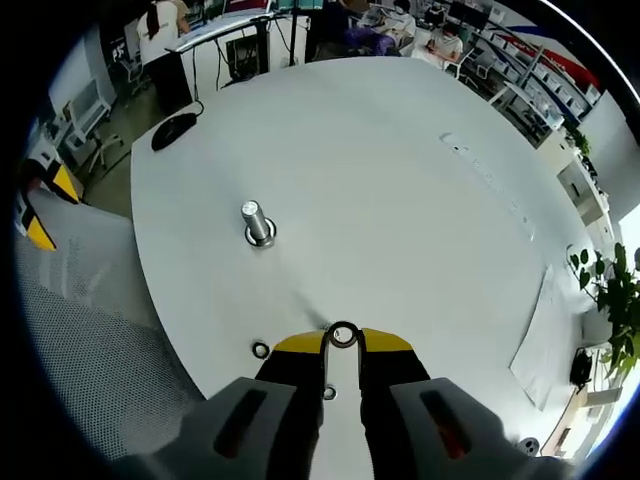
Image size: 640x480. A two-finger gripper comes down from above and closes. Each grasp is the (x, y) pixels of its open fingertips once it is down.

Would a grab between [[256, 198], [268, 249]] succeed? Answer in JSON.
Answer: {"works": true}

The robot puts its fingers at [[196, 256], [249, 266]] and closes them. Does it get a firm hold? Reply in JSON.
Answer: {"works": false, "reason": "misses"}

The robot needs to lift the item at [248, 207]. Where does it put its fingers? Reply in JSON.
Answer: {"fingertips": [[229, 222], [286, 226]]}

